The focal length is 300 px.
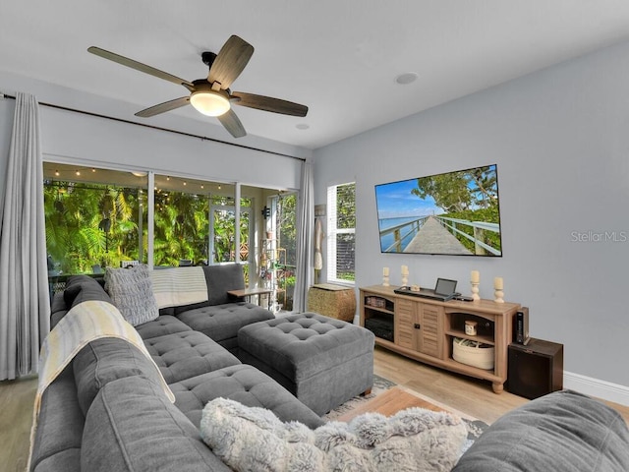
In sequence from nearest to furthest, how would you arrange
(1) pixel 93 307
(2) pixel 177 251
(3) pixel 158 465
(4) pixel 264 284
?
(3) pixel 158 465 → (1) pixel 93 307 → (2) pixel 177 251 → (4) pixel 264 284

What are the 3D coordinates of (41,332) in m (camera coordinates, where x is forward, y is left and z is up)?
(2.78, 2.52, -0.89)

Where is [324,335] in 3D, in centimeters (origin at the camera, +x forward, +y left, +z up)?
(216, -7, -72)

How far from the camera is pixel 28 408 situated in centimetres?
216

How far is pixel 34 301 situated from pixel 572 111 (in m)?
4.84

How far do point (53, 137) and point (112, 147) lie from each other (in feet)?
1.54

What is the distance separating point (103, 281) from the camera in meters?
2.83

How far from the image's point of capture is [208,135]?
3863 mm

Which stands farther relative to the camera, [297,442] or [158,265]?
[158,265]

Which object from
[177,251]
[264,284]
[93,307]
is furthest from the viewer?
[264,284]

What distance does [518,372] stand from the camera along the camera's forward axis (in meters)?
2.35

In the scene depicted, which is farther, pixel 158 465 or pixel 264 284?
pixel 264 284

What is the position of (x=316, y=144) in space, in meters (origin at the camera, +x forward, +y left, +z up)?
(4.69, -0.04, 1.43)

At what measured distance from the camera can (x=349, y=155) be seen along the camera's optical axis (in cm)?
434

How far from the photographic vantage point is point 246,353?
231cm

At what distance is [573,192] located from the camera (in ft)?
7.98

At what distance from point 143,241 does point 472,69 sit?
3.73 metres

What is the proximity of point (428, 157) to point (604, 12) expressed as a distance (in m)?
1.65

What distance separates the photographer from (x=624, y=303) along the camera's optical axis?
2.21m

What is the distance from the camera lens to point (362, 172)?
13.5ft

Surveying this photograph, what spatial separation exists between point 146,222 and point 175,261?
1.81 ft

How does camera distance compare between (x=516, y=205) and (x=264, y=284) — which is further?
(x=264, y=284)

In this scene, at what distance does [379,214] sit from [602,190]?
204 centimetres
